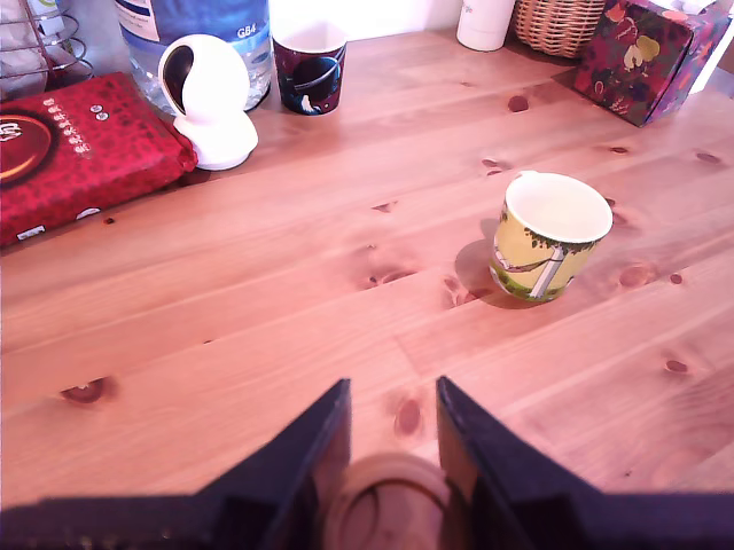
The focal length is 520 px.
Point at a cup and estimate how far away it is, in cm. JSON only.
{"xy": [554, 218], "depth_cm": 44.9}
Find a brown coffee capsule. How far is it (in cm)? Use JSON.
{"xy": [393, 501], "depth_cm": 8.7}
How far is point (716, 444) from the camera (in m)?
0.373
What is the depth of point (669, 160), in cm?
60.5
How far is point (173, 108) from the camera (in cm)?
48.9
